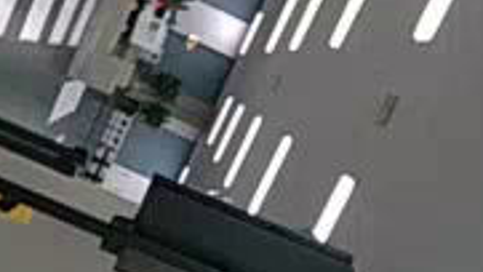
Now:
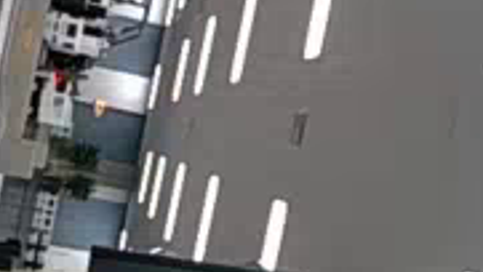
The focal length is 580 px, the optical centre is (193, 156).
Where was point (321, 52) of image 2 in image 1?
[434, 36]
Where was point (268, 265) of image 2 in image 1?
[320, 236]
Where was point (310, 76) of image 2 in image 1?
[416, 58]
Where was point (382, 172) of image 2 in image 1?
[465, 174]
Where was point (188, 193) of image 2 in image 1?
[257, 146]
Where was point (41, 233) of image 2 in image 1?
[108, 149]
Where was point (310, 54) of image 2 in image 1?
[422, 36]
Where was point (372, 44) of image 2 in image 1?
out of view
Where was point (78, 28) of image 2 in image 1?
out of view
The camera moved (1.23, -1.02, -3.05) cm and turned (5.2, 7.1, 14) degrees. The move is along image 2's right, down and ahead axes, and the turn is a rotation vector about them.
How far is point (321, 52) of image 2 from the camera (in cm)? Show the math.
In image 1: (434, 36)
Lens distortion: small
With the camera's turn undone = (434, 36) rotated by (-5.2, -7.1, -14) degrees = (323, 50)
Disparity in x = 323 - 321 = 2 px, too small to triangulate
Estimated depth: about 433.0 cm
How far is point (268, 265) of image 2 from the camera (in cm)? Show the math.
In image 1: (320, 236)
Lens distortion: small
With the camera's turn undone = (320, 236) rotated by (-5.2, -7.1, -14) degrees = (270, 263)
Disparity in x = 270 - 268 = 2 px, too small to triangulate
Estimated depth: about 454.5 cm
